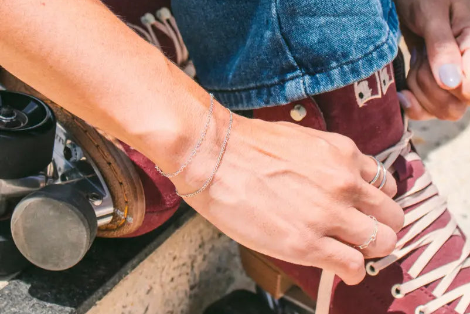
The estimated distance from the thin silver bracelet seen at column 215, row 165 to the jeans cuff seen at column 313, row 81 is 102 millimeters.
